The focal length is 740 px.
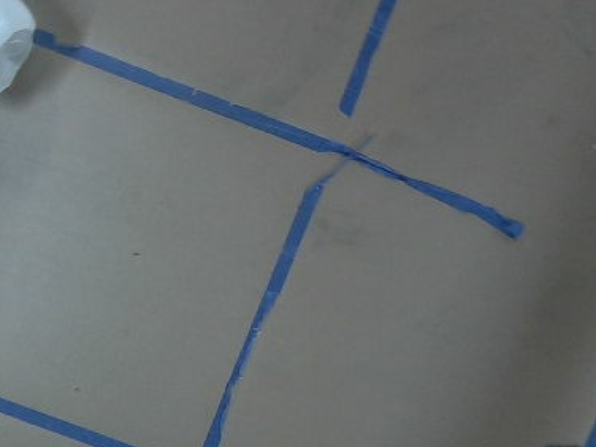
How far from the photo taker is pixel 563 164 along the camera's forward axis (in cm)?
47.8

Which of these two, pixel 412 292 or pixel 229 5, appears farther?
pixel 412 292

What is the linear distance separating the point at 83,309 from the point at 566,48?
1.154ft

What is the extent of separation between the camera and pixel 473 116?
0.471 meters

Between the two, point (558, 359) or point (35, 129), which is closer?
point (35, 129)

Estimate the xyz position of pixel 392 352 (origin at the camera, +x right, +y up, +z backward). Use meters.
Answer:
(0.062, -0.085, -0.492)

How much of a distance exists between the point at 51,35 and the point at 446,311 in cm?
30.9

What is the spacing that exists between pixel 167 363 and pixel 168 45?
20.8 cm

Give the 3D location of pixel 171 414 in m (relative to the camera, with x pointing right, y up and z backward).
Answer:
(-0.084, -0.128, -0.491)

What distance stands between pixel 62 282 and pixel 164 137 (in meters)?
0.117

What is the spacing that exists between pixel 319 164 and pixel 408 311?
0.371ft

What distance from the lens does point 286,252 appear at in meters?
0.479

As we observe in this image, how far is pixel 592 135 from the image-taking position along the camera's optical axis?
0.476 metres

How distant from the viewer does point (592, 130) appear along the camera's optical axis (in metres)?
0.476

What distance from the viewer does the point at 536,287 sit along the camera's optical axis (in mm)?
489

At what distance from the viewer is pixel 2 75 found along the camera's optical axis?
1.411 ft

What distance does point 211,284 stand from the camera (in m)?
0.480

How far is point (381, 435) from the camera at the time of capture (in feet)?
1.638

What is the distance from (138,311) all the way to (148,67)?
159 millimetres

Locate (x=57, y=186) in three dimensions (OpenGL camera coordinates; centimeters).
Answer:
(-15.5, 2.4, -46.8)
